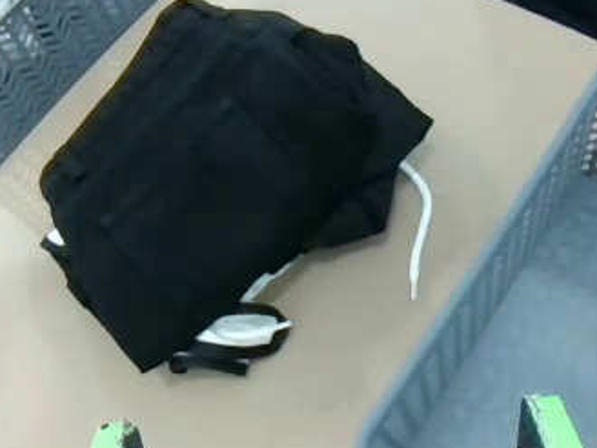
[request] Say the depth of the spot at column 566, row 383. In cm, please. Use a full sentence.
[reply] Along the camera's viewing axis, the spot at column 566, row 383 is 41.0 centimetres out.
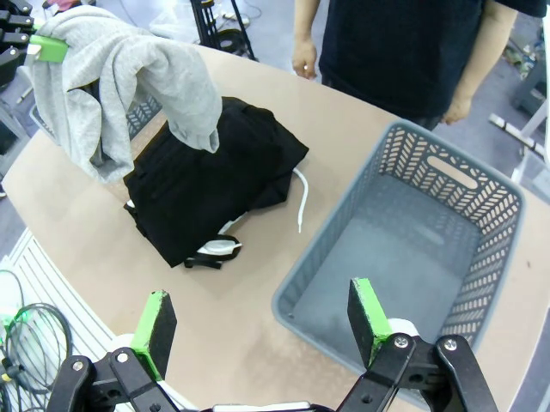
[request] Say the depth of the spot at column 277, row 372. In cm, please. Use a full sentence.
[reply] Along the camera's viewing axis, the spot at column 277, row 372 is 39.2 centimetres out.
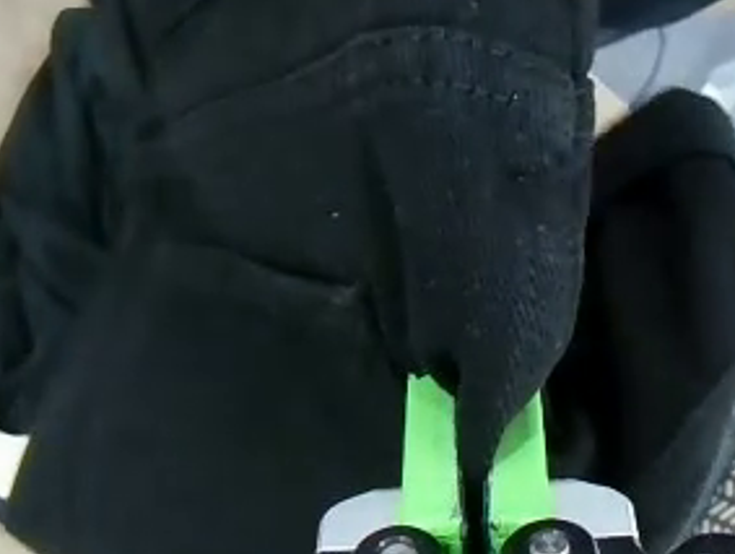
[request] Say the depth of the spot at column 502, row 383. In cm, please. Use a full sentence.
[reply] Along the camera's viewing axis, the spot at column 502, row 383 is 12.6 centimetres out.
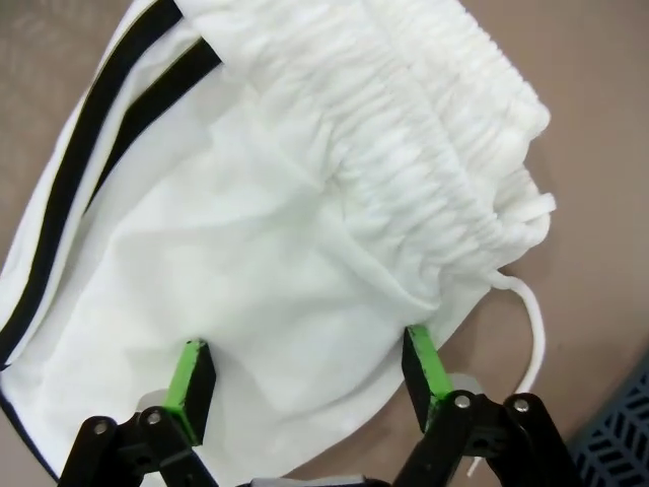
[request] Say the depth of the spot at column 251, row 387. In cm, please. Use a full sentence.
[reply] Along the camera's viewing axis, the spot at column 251, row 387 is 13.4 centimetres out.
